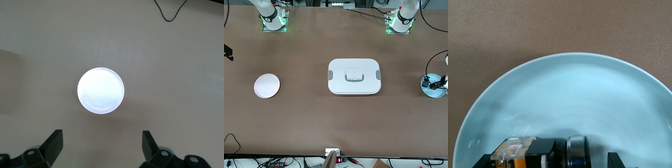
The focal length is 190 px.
### Could you tell me how far to the left or right the orange switch at 540,167 is from the fingers?
0.2 in left

